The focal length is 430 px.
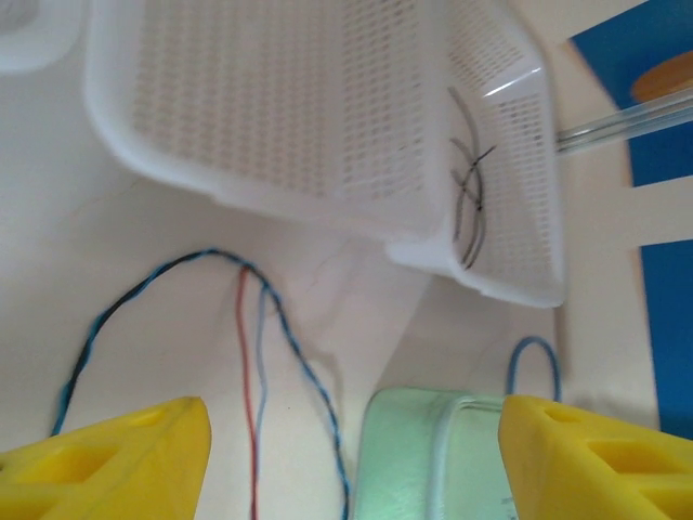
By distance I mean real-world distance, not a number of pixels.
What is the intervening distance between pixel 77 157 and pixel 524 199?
1.656 ft

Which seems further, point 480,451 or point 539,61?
point 539,61

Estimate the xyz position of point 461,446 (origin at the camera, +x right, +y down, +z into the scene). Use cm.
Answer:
(9.6, 15.7, 35.4)

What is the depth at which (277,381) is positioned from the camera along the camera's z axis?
342 millimetres

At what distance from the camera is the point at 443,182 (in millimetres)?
359

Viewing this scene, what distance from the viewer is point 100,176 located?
0.270 m

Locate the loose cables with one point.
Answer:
(284,316)

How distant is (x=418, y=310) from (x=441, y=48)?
26.8 centimetres

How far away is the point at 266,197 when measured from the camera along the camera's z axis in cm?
23.0

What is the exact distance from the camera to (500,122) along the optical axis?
1.982 feet

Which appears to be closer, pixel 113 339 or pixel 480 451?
pixel 113 339

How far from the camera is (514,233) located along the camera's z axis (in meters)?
0.563

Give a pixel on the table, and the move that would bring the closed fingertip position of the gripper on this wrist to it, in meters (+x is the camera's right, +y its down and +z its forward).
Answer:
[141, 325], offset (-0.136, 0.008, 0.182)

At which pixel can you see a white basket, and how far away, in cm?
(271, 108), 36.7 cm

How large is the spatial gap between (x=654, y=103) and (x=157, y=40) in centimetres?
81.6

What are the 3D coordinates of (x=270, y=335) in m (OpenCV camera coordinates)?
(-0.062, 0.061, 0.343)

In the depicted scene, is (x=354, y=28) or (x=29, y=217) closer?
(x=29, y=217)

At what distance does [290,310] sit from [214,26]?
0.238m

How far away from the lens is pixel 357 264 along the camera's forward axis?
1.392ft

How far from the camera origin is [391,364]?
43.9 centimetres
